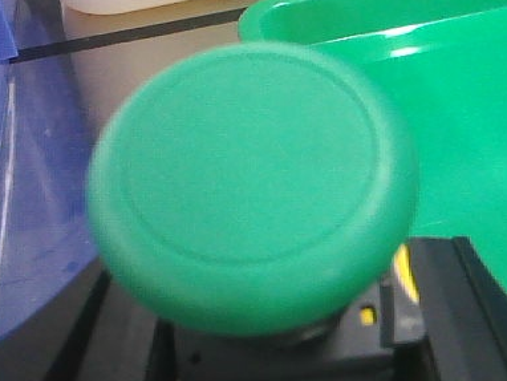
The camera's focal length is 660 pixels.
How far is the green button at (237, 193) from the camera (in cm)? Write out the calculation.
Real size ≈ 3.6 cm
Opposite edges: (93, 232), (411, 147)
Size in pixels = √((411 - 93)² + (232 - 147)²) = 329 px
Distance = focal length × real size / size in pixels = 660 × 3.6 / 329 = 7.2 cm
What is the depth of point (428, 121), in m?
0.343
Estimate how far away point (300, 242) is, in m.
0.066
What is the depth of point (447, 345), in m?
0.086
